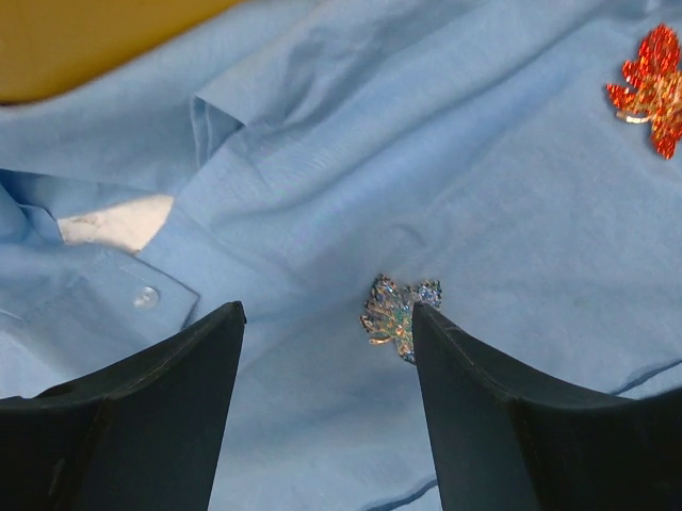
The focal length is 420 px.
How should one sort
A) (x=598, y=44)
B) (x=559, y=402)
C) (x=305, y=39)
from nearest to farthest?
(x=559, y=402) → (x=305, y=39) → (x=598, y=44)

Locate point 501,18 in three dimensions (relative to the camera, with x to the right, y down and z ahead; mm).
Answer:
(55, -84, 143)

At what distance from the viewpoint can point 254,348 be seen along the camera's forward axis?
0.617 ft

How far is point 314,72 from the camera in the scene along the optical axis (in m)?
0.137

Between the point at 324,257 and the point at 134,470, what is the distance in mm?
117

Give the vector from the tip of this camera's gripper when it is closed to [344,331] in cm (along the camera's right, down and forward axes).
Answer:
(0.7, 1.3, 3.5)

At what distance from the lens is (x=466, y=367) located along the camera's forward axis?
88mm

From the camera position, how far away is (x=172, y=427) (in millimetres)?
90

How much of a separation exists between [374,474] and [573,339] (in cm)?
10.5

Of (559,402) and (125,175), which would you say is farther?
(125,175)

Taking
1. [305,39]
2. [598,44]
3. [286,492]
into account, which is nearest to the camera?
[305,39]

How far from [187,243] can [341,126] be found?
0.302ft

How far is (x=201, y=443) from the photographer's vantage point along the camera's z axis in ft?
0.353

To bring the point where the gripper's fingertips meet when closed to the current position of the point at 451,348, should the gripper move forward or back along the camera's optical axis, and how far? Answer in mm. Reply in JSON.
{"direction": "back", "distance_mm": 50}

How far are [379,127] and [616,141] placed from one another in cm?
9.0

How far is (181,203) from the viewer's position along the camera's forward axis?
0.178 m

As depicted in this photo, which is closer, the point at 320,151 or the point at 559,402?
the point at 559,402

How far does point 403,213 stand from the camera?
6.79 inches

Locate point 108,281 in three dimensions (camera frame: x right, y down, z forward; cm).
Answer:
(-11.2, 1.0, 19.6)

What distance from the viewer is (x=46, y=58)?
0.386ft

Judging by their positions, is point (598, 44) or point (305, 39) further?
point (598, 44)

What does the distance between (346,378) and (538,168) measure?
118 mm

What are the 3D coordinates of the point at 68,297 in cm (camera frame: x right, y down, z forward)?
(-12.4, 1.7, 18.7)

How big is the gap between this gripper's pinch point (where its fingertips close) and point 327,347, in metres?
0.041

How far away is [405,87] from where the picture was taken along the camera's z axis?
15.3cm

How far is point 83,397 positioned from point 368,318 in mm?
124

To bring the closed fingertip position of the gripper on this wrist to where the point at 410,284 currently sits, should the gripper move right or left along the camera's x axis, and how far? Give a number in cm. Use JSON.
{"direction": "right", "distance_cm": 3.5}
